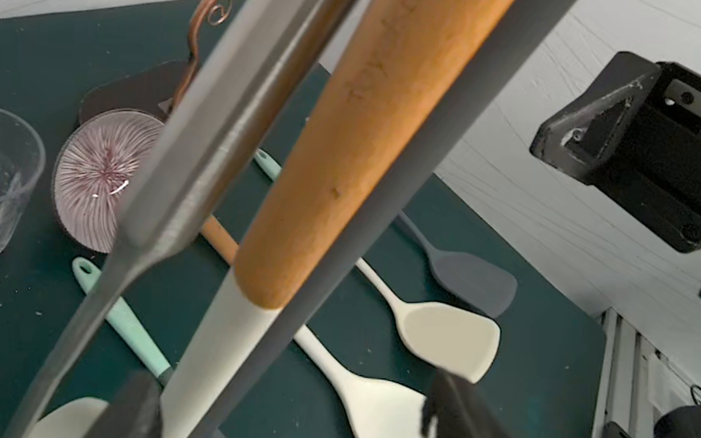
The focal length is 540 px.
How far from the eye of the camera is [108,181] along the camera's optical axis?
17.45 inches

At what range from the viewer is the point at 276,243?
0.389 ft

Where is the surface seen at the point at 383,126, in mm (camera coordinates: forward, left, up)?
(96, -6, 16)

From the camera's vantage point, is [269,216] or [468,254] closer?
[269,216]

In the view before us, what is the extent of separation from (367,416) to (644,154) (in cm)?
30.5

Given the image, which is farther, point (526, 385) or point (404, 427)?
point (526, 385)

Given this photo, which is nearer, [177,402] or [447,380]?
[447,380]

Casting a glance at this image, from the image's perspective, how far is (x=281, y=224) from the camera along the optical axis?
0.378 ft

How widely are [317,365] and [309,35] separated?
42.0cm

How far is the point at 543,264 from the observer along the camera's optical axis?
2.856 feet

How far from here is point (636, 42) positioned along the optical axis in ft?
2.269

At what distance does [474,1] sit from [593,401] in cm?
69.5

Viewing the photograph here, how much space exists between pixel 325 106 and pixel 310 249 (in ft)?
0.100

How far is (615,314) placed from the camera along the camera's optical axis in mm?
837

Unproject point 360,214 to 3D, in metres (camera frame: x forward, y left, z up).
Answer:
(0.117, -0.002, 0.002)

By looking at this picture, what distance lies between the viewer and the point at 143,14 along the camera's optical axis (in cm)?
67.2

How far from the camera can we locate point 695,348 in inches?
32.22

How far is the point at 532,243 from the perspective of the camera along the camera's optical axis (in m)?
0.864

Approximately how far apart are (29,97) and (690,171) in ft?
1.742

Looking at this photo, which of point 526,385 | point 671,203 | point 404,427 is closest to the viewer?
point 671,203

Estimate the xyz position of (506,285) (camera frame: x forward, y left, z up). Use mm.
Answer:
(677, -176, -65)

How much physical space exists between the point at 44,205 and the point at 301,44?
415mm

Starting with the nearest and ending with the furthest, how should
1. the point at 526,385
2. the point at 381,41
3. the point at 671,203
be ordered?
the point at 381,41 → the point at 671,203 → the point at 526,385
